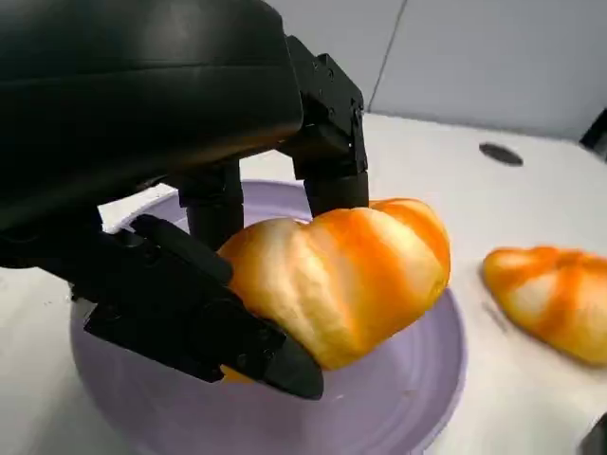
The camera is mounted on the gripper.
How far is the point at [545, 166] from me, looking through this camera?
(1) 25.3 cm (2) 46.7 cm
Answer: 2
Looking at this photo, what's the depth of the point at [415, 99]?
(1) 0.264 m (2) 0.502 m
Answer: 2
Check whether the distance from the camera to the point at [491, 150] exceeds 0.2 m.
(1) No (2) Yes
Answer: 2
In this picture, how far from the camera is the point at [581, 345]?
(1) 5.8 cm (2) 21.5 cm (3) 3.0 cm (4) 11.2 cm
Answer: 2
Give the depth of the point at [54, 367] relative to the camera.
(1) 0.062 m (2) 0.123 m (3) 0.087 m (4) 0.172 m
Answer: 4
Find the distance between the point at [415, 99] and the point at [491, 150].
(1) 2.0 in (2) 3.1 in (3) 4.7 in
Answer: 3
